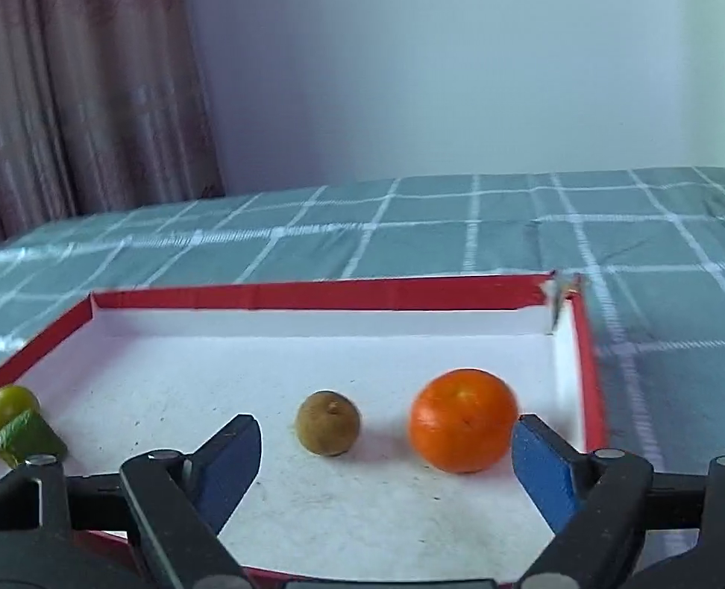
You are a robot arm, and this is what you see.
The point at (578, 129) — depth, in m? 0.987 m, roughly.
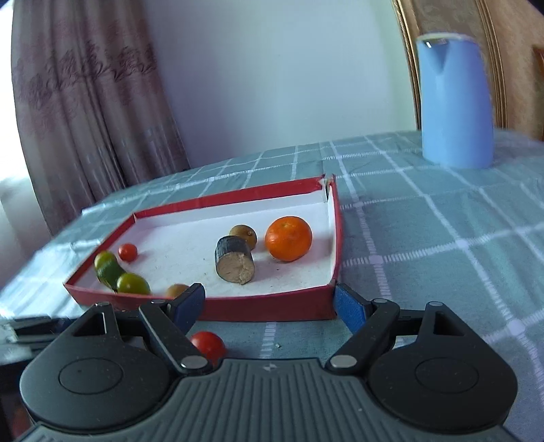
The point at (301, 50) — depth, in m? 0.884 m, roughly.
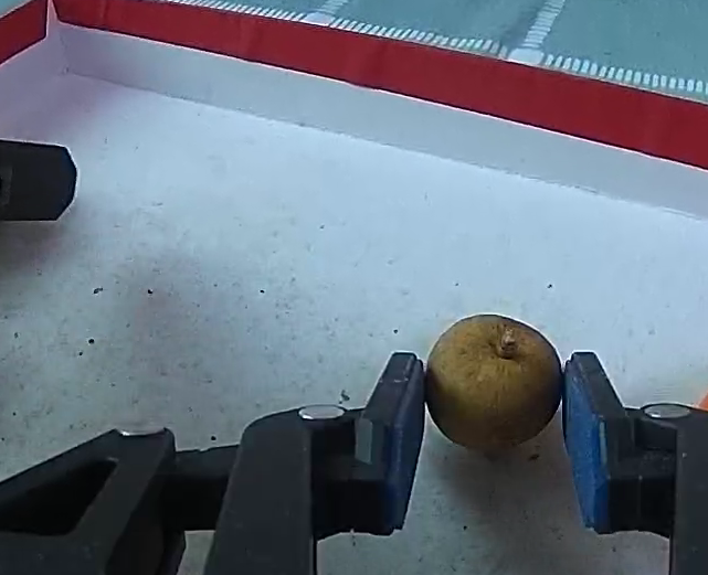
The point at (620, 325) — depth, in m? 0.197 m, roughly.
